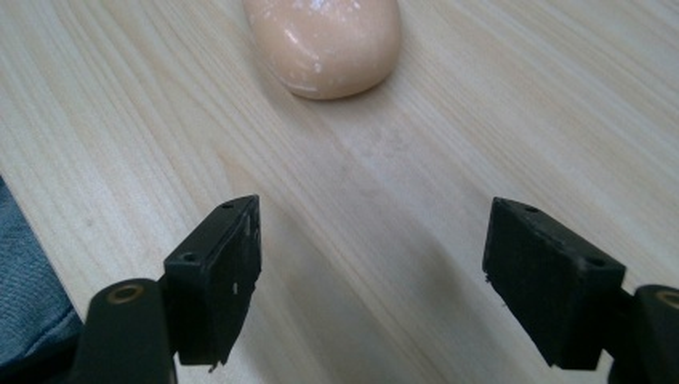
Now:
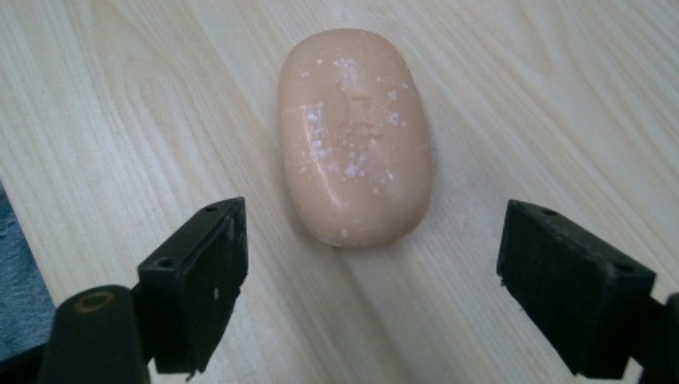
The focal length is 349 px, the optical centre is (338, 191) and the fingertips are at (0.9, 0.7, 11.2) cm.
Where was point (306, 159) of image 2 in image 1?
[269, 3]
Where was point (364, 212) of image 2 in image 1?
[335, 40]
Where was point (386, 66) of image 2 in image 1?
out of view
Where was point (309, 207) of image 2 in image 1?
[279, 49]
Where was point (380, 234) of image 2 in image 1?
[355, 65]
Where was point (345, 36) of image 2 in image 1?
out of view
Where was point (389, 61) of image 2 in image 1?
out of view
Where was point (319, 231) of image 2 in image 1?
[292, 73]
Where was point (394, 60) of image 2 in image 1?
out of view
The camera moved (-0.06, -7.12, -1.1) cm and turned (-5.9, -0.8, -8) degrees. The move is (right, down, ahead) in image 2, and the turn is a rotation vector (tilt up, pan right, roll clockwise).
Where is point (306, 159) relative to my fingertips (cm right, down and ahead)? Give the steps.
Same point in image 1: (269, 3)
Lens distortion: small
With the camera's turn undone = (269, 3) rotated by (5.9, 0.8, 8) degrees = (301, -54)
Shift in y = -54 - 159 = -213 px
Pixels from centre = -54 - 191 = -245 px
Depth = (focal length * move down - pixels from centre * move ahead) / shift = (349 * (-7.12) - (-245) * (-1.1)) / (-213) = (-2484.88 - 269.5) / (-213) = -2754.38 / (-213) = 12.9 cm
Right of the camera = (x - centre x) * depth / focal length = (306 - 338) * 12.9 / 349 = -1.2 cm
Down from the camera = (y - centre y) * depth / focal length = (159 - 191) * 12.9 / 349 = -1.2 cm
From the fingertips = (right, down, depth) - fingertips = (-1.2, -1.2, 12.9) - (0.9, 0.7, 11.2) = (-2.1, -1.9, 1.7) cm
Between the fingers? no
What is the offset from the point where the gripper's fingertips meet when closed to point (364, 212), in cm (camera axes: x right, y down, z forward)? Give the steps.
Same point in image 1: (335, 40)
Lens distortion: small
With the camera's turn undone = (335, 40) rotated by (5.9, 0.8, 8) degrees = (365, -3)
Shift in y = -3 - 212 = -215 px
Pixels from centre = -3 - 191 = -194 px
Depth = (focal length * move down - pixels from centre * move ahead) / shift = (349 * (-7.12) - (-194) * (-1.1)) / (-215) = (-2484.88 - 213.4) / (-215) = -2698.28 / (-215) = 12.6 cm
Right of the camera = (x - centre x) * depth / focal length = (364 - 338) * 12.6 / 349 = 0.9 cm
Down from the camera = (y - centre y) * depth / focal length = (212 - 191) * 12.6 / 349 = 0.8 cm
From the fingertips = (right, down, depth) - fingertips = (0.9, 0.8, 12.6) - (0.9, 0.7, 11.2) = (0.0, 0.1, 1.4) cm
Between the fingers? maybe
